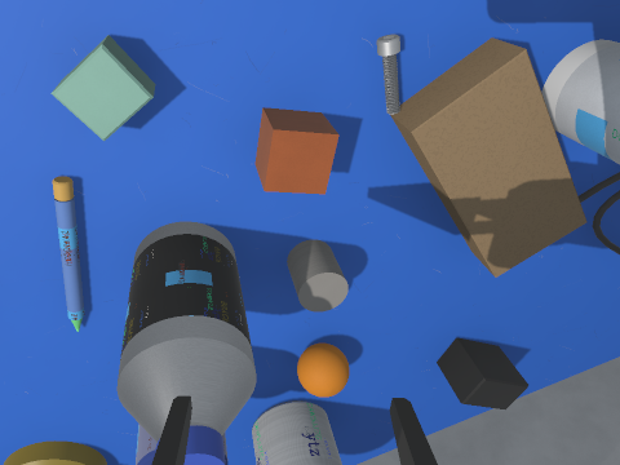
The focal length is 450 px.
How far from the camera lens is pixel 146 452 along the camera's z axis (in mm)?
274

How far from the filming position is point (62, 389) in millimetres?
347

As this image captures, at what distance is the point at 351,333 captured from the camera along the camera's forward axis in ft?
1.27

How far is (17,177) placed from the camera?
248 mm

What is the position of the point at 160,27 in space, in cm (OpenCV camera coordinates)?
(-7.6, -10.5, 22.6)

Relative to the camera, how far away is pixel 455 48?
0.895 ft

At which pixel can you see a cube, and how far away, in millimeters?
(295, 151), 244 millimeters

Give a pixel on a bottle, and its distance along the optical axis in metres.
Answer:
[186, 336], 0.208 metres

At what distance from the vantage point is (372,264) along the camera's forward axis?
1.150 feet

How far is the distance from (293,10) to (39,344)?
11.25 inches

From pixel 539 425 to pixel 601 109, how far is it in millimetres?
470

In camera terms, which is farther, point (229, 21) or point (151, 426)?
point (229, 21)

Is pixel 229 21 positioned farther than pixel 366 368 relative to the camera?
No

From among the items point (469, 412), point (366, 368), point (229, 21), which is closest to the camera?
point (229, 21)

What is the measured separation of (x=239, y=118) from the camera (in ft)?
0.86

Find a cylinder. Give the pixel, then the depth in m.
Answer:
[317, 275], 0.293 m

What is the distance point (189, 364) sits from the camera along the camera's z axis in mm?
204

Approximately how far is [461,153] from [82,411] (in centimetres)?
35.3

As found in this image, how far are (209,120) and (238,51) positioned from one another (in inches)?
1.65

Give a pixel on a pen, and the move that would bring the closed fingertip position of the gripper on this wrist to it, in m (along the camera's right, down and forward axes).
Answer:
(69,248), offset (-0.144, -0.041, 0.132)

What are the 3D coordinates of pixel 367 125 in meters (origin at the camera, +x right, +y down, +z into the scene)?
(0.035, -0.066, 0.286)

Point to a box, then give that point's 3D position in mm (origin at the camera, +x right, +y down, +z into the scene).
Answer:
(494, 155), at (108, -46, 280)

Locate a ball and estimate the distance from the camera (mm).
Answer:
(323,370), 352 mm
